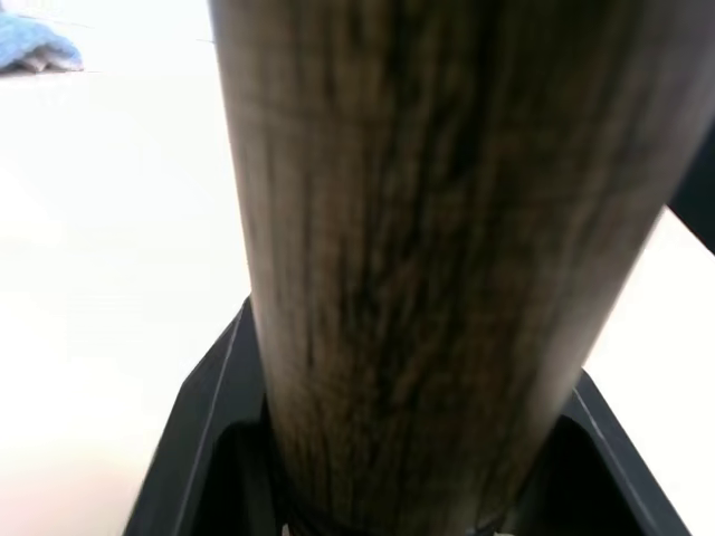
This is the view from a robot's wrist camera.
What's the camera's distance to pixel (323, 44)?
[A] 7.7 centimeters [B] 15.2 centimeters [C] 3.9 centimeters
C
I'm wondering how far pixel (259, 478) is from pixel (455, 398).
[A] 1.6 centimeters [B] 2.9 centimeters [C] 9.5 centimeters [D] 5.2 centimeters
B
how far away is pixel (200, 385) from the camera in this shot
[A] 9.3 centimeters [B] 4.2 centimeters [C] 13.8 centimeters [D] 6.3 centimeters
D
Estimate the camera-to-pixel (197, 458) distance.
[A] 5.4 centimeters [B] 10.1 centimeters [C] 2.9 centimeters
A
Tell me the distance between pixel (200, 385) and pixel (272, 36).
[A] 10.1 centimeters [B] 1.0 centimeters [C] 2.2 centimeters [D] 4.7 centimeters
D
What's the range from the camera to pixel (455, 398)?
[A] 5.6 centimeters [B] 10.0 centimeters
A
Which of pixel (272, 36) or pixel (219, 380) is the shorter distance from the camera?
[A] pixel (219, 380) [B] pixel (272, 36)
B
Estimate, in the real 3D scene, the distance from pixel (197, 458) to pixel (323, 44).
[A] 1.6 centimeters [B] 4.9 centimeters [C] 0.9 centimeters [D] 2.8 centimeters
B
